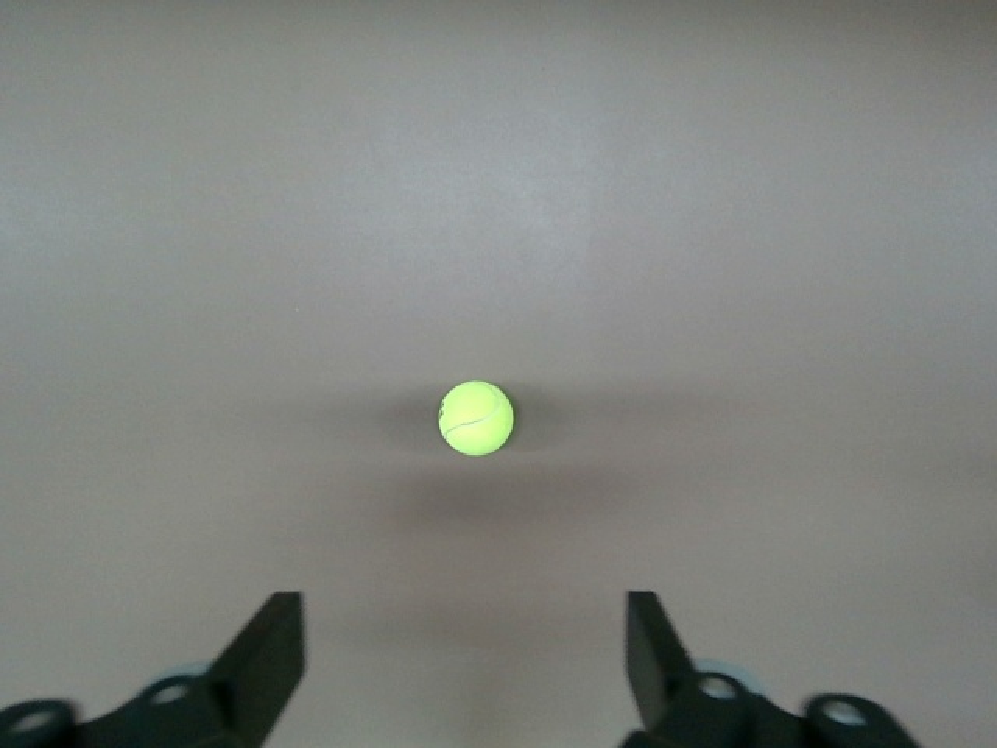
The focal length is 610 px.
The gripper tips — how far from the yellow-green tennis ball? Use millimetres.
338mm
